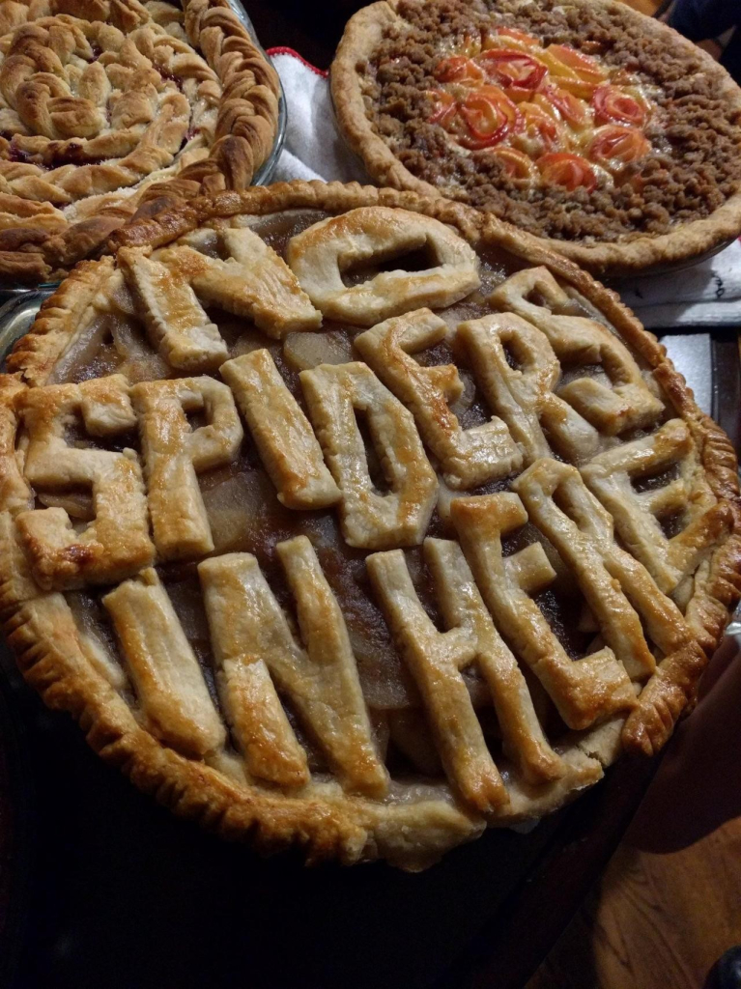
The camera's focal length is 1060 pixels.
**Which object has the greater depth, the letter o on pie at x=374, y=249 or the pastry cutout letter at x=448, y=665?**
The letter o on pie.

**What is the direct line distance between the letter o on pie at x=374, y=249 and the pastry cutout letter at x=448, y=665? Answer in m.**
0.178m.

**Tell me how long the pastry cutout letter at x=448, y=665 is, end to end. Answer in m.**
0.087m.

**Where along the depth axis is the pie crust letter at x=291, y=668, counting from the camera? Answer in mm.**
328mm.

